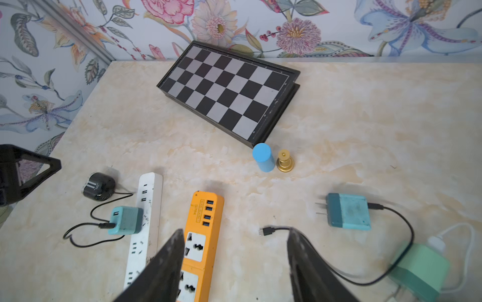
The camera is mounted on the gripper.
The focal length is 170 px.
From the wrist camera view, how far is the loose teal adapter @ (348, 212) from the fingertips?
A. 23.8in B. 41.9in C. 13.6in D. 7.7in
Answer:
D.
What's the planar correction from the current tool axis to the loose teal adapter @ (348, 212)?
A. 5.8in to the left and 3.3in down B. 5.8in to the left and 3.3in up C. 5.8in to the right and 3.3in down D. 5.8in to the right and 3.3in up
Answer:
C.
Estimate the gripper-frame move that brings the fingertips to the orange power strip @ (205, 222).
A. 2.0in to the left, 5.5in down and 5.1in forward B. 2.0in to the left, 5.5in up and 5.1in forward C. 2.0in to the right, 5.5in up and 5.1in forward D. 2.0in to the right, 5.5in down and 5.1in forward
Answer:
A.
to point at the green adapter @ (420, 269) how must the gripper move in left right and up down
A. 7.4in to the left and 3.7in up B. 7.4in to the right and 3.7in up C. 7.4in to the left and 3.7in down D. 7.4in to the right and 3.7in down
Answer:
D.
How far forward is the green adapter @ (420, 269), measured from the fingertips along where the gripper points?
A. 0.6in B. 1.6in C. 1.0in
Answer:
B.
